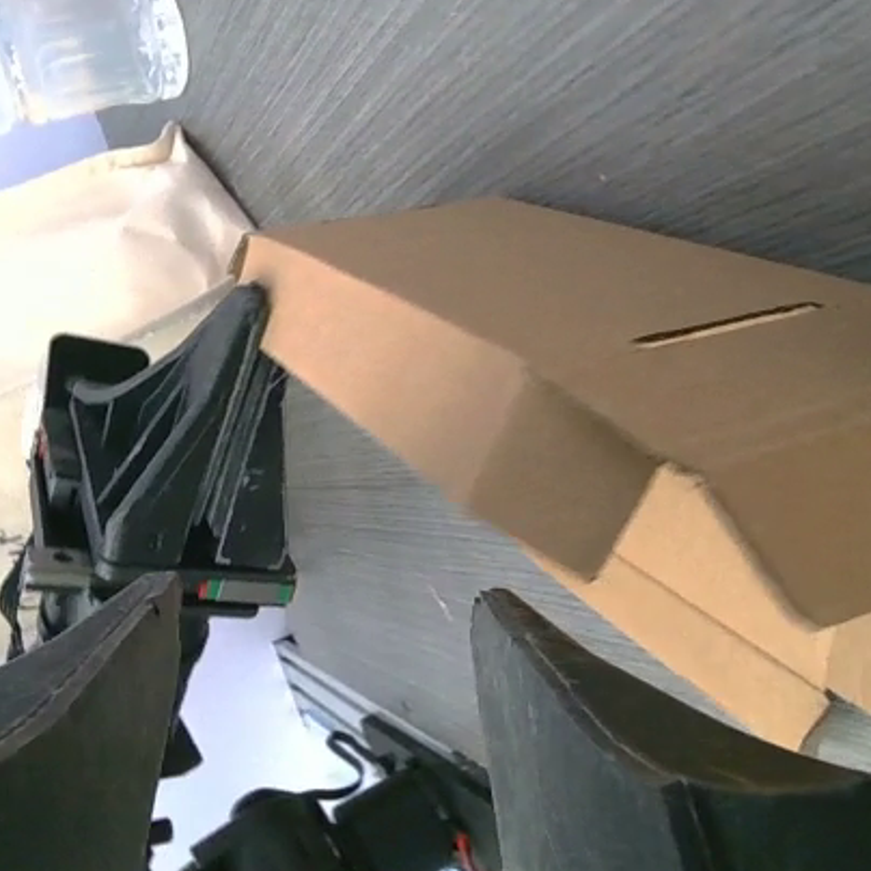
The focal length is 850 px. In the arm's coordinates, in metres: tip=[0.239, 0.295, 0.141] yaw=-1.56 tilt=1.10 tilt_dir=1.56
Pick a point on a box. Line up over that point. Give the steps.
Box: pixel (721, 438)
Going straight down, the gripper lands at: (819, 396)
Error right in the picture ≈ 0.030 m (measured parallel to the ground, though from here the point appears left of the landing spot)
Error up in the picture ≈ 0.048 m (measured parallel to the ground, though from here the point appears below the landing spot)
Picture right, in the arm's axes = (cos(yaw), sin(yaw)) = (cos(-1.56), sin(-1.56)) = (0.011, -1.000)
Picture up, in the arm's axes = (-sin(yaw), cos(yaw)) = (1.000, 0.011)
Move = error right · picture right + error up · picture up = 0.030 · (0.011, -1.000) + 0.048 · (1.000, 0.011) = (0.048, -0.029) m
New position = tip + move = (0.239, 0.295) + (0.048, -0.029) = (0.287, 0.266) m
Length of the move = √(0.048² + (-0.029)²) = 0.056 m
Lined up to begin with (within 0.02 m)? 0.056 ≥ 0.02, so no
